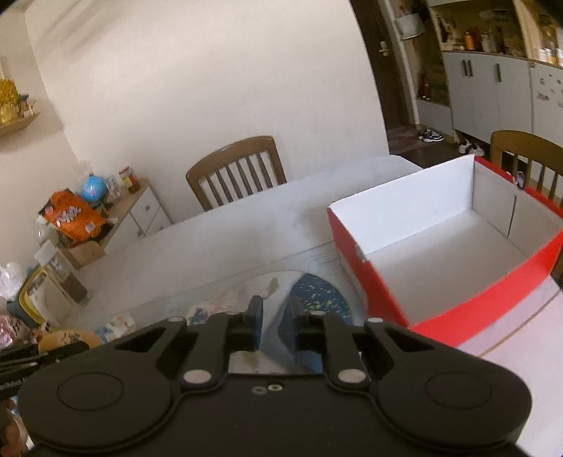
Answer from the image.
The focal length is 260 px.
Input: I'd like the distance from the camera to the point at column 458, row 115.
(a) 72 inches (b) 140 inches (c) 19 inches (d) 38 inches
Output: a
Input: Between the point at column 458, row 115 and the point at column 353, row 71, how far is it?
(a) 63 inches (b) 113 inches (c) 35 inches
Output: a
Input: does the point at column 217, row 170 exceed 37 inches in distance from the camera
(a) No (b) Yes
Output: b
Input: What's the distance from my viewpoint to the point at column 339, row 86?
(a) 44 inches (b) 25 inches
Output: a
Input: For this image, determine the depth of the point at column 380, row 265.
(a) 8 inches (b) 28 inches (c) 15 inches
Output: c
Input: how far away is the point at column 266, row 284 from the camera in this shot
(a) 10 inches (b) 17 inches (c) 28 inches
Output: b
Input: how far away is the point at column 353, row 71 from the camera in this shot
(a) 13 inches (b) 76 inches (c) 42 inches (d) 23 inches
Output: c
